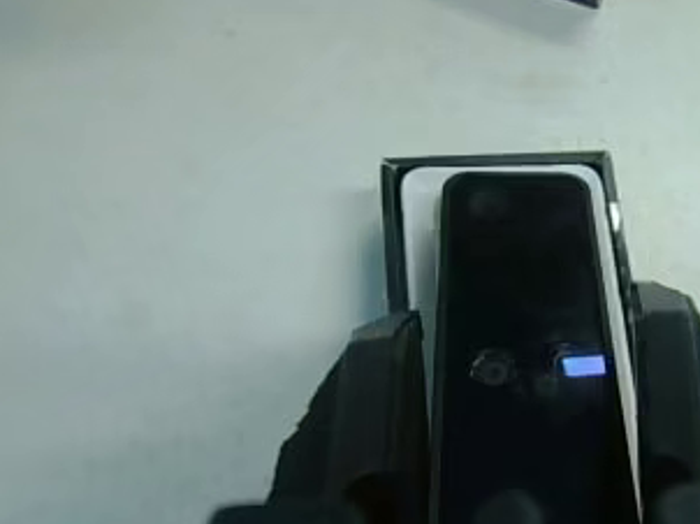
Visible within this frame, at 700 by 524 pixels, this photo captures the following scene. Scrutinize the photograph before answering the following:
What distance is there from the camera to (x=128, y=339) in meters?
0.159

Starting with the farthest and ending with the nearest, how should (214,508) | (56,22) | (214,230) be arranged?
1. (56,22)
2. (214,230)
3. (214,508)

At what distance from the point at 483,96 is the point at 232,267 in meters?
0.073

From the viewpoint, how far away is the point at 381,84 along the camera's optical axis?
0.585 ft

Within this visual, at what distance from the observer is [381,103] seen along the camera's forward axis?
0.176 meters

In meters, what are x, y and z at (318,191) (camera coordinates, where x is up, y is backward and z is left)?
(0.016, -0.168, 0.007)

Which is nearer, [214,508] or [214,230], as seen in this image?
[214,508]

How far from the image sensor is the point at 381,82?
7.03 inches

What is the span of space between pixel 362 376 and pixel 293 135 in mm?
94

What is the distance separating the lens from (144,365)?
15.6 cm

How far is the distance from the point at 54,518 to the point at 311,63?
0.115m

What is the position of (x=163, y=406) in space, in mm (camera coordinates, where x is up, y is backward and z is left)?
(-30, -152, 37)

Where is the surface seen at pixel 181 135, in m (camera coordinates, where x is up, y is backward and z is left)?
(0.028, -0.177, 0.037)

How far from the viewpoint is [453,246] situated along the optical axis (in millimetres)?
123

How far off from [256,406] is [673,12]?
148 mm

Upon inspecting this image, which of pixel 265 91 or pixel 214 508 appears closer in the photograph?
pixel 214 508

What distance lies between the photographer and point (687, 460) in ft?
0.223

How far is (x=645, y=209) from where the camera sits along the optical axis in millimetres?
159

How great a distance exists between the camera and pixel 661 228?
6.19 inches

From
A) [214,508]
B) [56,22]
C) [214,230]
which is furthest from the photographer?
[56,22]

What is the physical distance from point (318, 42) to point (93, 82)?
0.052 metres

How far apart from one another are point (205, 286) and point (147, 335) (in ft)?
0.050

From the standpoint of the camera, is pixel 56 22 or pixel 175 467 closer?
pixel 175 467
